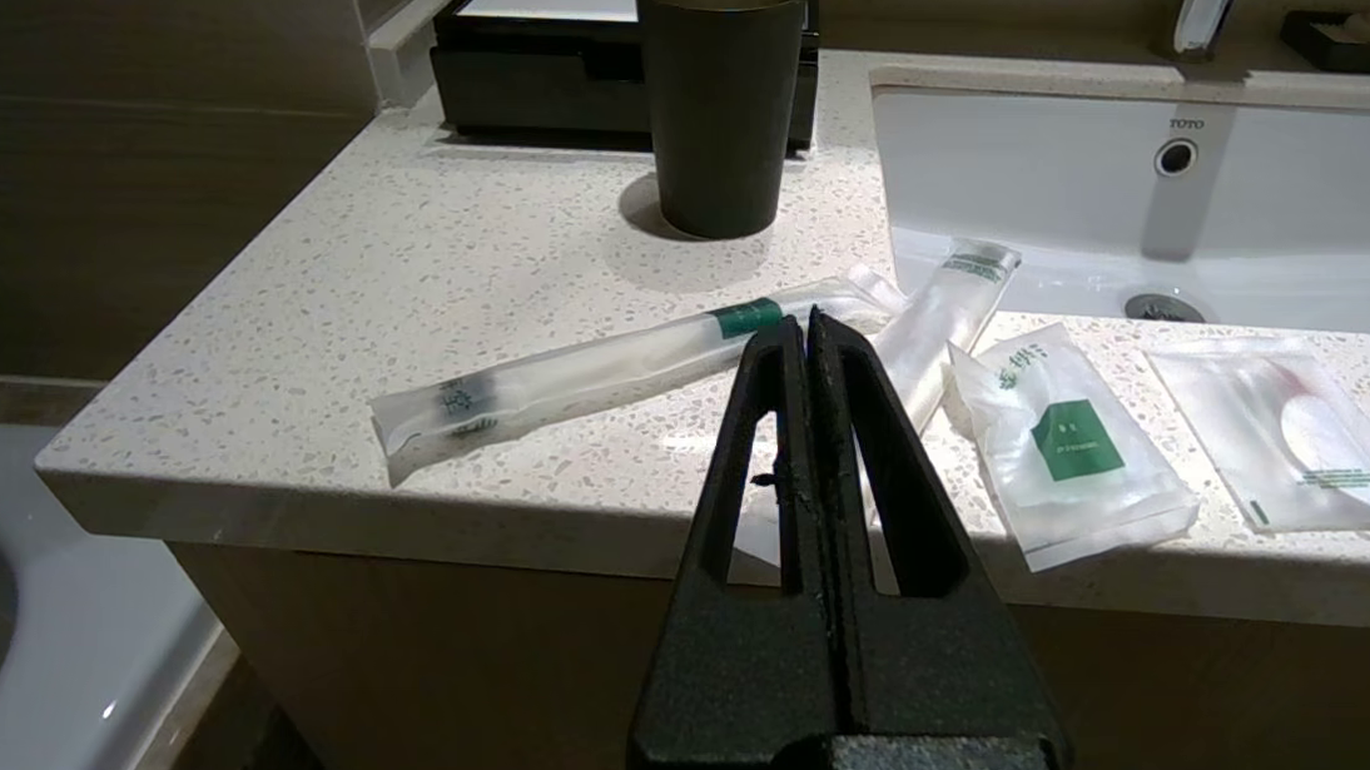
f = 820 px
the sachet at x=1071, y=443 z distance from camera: 28.6 cm
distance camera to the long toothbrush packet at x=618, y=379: 32.2 cm
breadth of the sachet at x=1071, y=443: 6.0 cm
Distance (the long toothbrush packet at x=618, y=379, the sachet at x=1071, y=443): 16.9 cm
